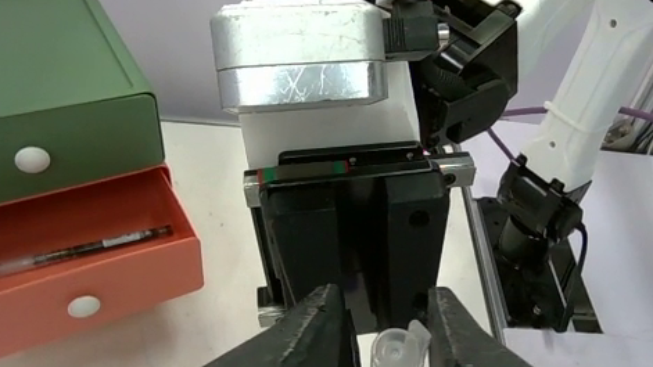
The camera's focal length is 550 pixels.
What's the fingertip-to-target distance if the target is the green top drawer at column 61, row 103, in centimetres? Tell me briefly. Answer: Approximately 35.3 centimetres.
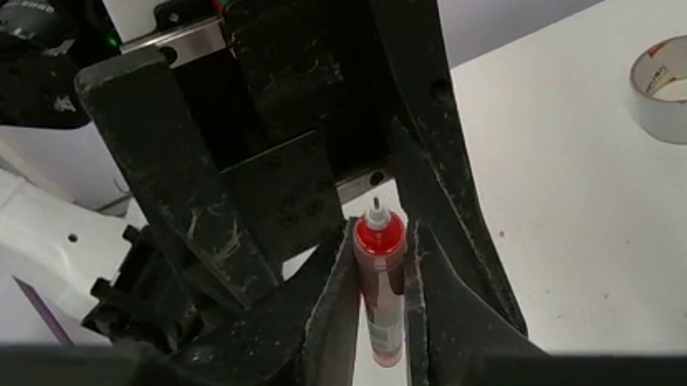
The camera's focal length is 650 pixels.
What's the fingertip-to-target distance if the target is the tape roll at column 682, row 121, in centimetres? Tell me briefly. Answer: Approximately 41.4 centimetres.
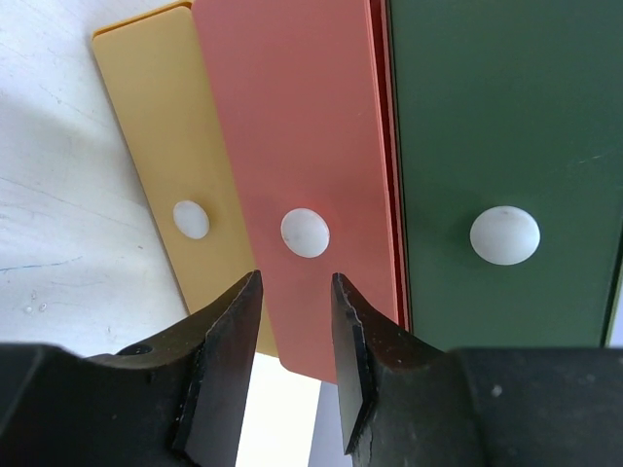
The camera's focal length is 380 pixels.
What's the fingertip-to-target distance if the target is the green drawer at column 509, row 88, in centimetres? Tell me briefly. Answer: Approximately 9.6 centimetres.
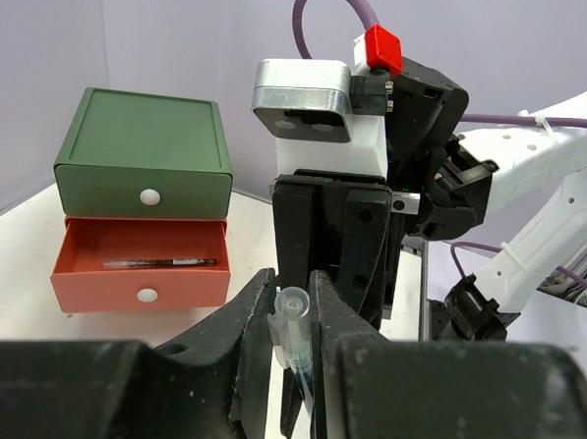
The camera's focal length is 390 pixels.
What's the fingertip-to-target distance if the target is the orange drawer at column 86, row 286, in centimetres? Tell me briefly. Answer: Approximately 34.8 centimetres.
